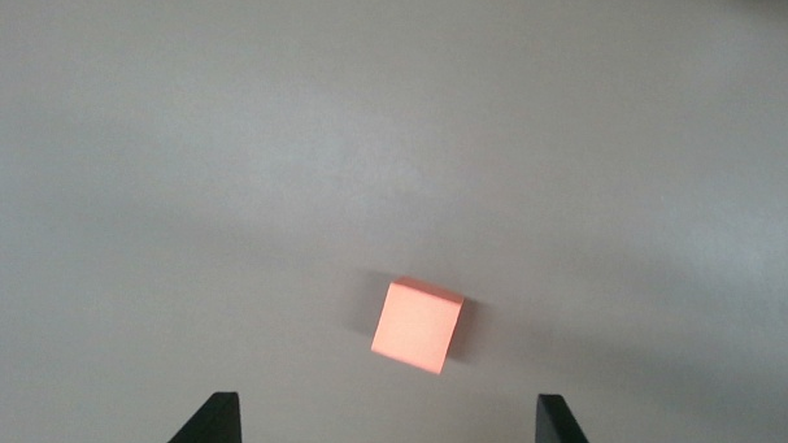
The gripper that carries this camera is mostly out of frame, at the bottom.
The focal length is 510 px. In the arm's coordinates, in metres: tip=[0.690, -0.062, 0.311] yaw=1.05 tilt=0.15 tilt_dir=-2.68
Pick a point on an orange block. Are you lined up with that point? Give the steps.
Orange block: pixel (419, 315)
Spot straight below the gripper: (448, 306)
Offset right in the image ≈ -0.024 m
Offset up in the image ≈ -0.007 m
Image right, in the arm's axes = (cos(yaw), sin(yaw)) = (cos(1.05), sin(1.05)) = (0.498, 0.867)
Image up, in the arm's axes = (-sin(yaw), cos(yaw)) = (-0.867, 0.498)
Move = offset right · image right + offset up · image up = -0.024 · (0.498, 0.867) + (-0.007) · (-0.867, 0.498) = (-0.006, -0.024) m
New position = tip + move = (0.690, -0.062) + (-0.006, -0.024) = (0.684, -0.086) m
Length of the move = √((-0.006)² + (-0.024)²) = 0.025 m
Lined up (within 0.02 m)? 0.025 ≥ 0.02, so no
